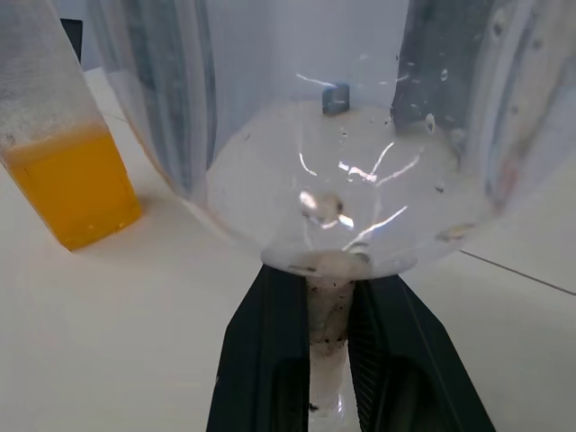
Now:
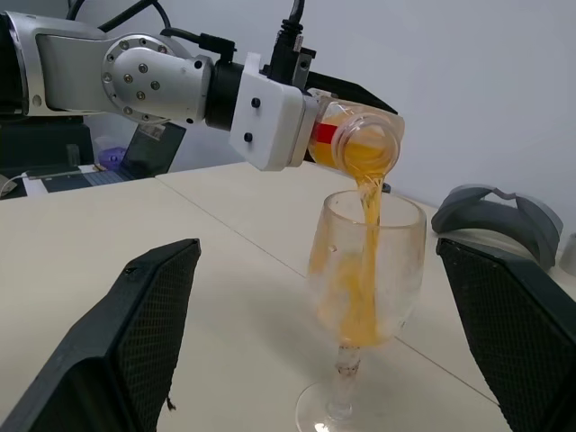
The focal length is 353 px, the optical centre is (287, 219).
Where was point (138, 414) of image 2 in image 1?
on the gripper
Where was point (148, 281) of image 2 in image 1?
on the gripper
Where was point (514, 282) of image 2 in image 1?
on the gripper
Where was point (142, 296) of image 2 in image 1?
on the gripper
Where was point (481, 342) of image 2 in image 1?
on the gripper
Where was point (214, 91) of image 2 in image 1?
out of view
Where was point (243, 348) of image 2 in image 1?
[130, 334]
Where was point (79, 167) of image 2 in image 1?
out of view
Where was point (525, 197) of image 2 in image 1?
out of view
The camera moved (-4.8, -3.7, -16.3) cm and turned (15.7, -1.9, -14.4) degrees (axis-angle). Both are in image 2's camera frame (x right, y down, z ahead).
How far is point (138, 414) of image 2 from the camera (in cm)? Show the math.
Same point in image 1: it moves with the camera, so can't triangulate
Estimated depth ~ 6.3 cm
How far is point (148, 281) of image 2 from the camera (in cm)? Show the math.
Same point in image 1: it moves with the camera, so can't triangulate
Estimated depth ~ 7.1 cm
